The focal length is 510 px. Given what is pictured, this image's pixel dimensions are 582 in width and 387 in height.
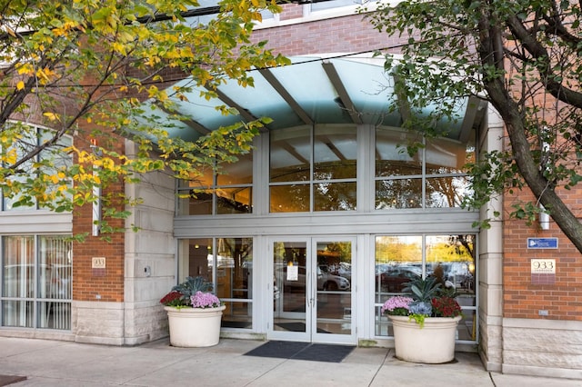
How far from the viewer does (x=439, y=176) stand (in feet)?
33.6

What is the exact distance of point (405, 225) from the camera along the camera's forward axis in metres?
10.2

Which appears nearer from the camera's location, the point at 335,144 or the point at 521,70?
the point at 521,70

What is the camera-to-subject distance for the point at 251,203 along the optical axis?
1153cm

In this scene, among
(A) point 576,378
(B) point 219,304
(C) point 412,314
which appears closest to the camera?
(A) point 576,378

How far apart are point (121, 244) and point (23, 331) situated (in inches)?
136

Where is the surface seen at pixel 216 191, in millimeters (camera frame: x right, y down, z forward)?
(-1549, -48, 10672)

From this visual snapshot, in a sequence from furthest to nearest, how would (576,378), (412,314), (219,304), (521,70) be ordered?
(219,304), (412,314), (576,378), (521,70)

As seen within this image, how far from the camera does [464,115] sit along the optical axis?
8945 mm

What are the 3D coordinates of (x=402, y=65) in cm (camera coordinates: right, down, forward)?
(107, -123, 491)

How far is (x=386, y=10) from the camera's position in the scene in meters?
5.47

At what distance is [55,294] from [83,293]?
1.28m

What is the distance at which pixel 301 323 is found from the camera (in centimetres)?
1074

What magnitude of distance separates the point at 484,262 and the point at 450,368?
190 cm

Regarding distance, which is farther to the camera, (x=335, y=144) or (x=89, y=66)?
(x=335, y=144)

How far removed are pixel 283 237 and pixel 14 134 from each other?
587 centimetres

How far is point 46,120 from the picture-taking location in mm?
10102

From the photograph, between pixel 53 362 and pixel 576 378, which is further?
pixel 53 362

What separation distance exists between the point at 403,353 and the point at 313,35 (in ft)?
19.3

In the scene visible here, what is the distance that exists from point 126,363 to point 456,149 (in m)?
7.39

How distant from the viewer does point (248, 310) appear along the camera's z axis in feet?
36.8

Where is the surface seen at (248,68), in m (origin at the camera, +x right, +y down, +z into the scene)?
(-0.55, -1.62, 6.62)

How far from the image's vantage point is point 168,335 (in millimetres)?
11508
